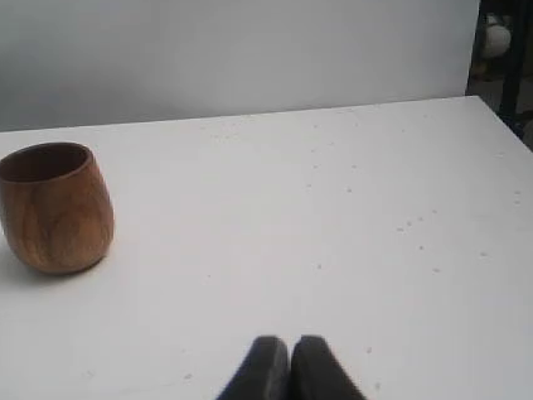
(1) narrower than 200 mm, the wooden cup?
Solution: Yes.
